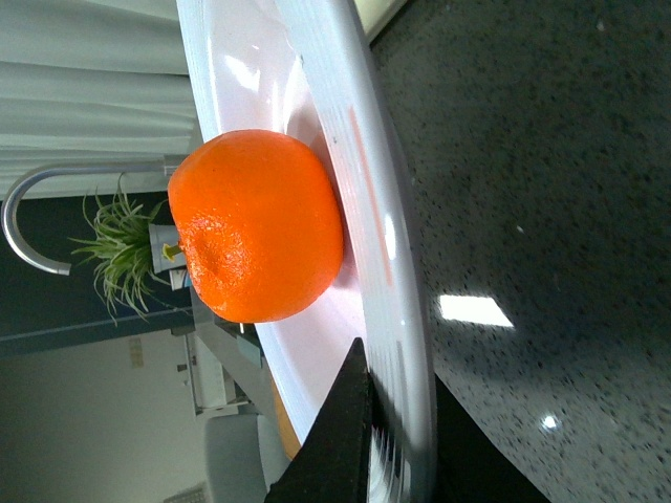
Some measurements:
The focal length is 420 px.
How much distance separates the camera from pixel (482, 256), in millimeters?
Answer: ~198 millimeters
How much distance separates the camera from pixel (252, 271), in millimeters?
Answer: ~125 millimeters
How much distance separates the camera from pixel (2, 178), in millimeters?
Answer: ~1288 millimeters
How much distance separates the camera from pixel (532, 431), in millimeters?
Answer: ~183 millimeters
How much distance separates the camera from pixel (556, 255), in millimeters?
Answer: ~161 millimeters
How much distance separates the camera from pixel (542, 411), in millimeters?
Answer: ~177 millimeters
